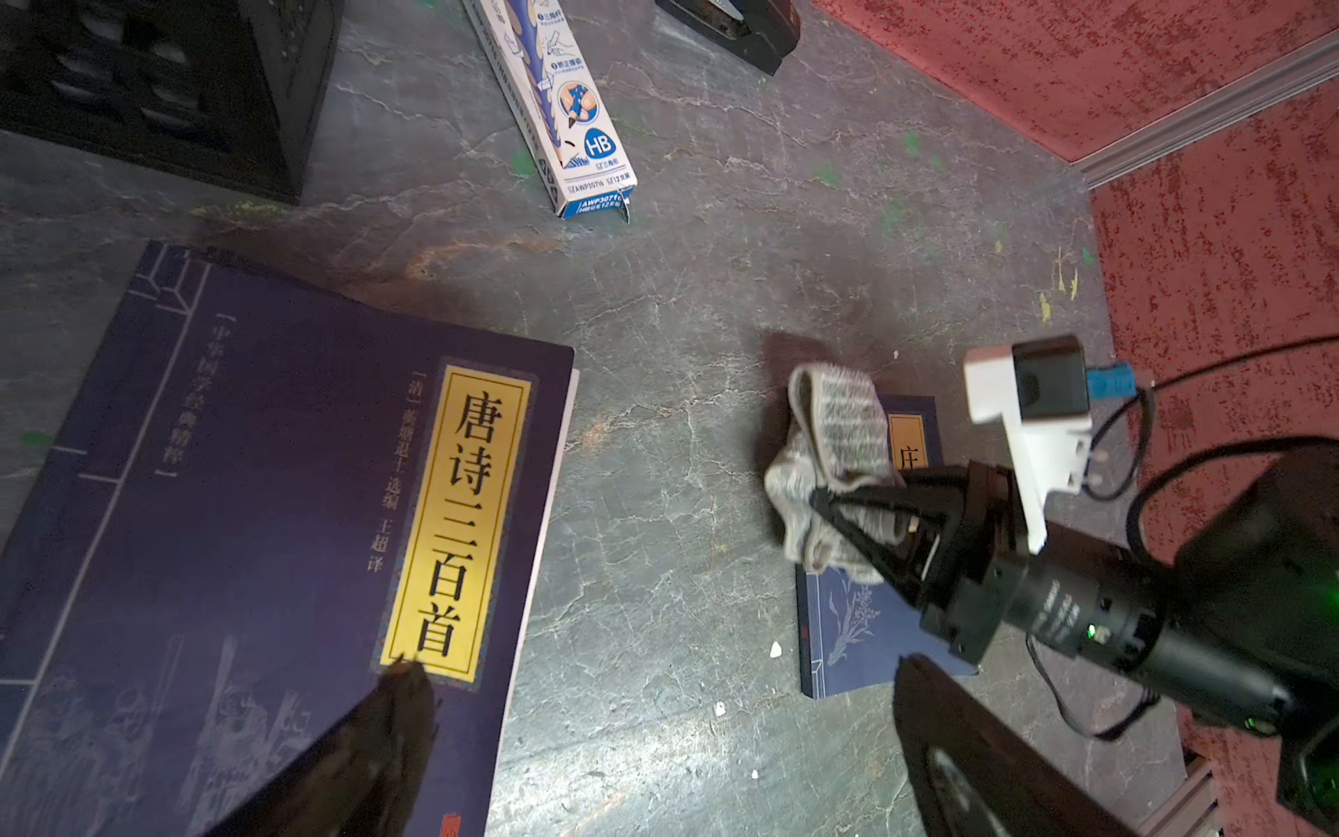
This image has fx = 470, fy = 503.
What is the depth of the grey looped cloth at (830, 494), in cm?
27.7
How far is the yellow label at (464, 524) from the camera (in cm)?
16.0
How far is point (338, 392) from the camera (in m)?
0.15
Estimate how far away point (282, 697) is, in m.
0.14
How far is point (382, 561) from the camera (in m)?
0.15
